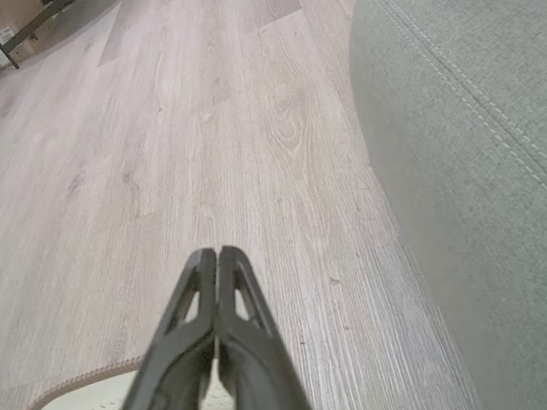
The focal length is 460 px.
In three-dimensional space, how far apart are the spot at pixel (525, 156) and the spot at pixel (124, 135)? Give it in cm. 109.4
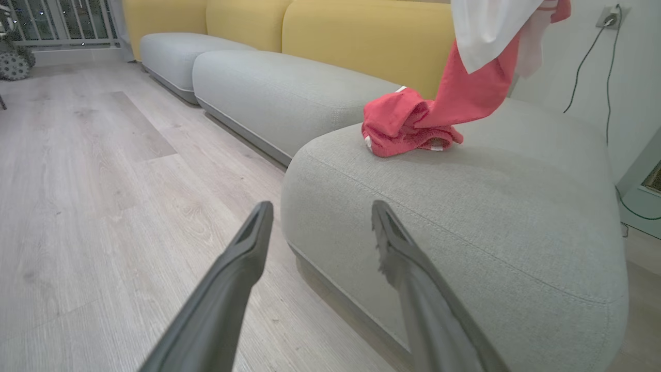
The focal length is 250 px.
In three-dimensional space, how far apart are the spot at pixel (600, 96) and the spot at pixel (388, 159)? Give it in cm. 124.6
